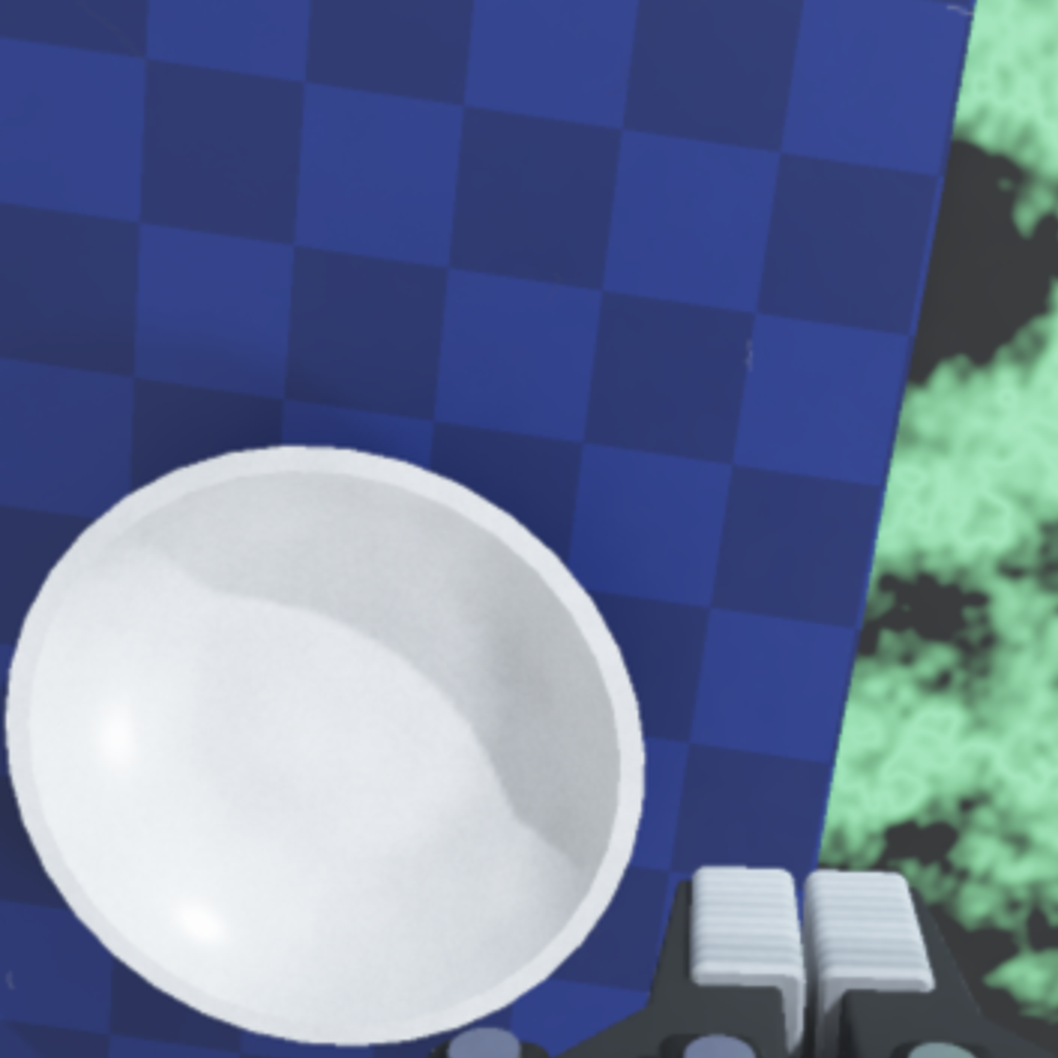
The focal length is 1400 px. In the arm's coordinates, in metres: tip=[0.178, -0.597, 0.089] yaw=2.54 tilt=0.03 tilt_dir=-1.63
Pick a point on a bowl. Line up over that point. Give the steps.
Bowl: pixel (325, 744)
Where the gripper would land: (765, 689)
Error right in the picture ≈ -0.061 m
Error up in the picture ≈ -0.009 m
Picture right, in the arm's axes = (cos(yaw), sin(yaw)) = (cos(2.54), sin(2.54)) = (-0.824, 0.566)
Picture up, in the arm's axes = (-sin(yaw), cos(yaw)) = (-0.566, -0.824)
Move = error right · picture right + error up · picture up = -0.061 · (-0.824, 0.566) + (-0.009) · (-0.566, -0.824) = (0.055, -0.027) m
New position = tip + move = (0.178, -0.597) + (0.055, -0.027) = (0.233, -0.624) m
Distance to move = √(0.055² + (-0.027)²) = 0.061 m
Already lined up (within 0.02 m)? 0.061 ≥ 0.02, so no
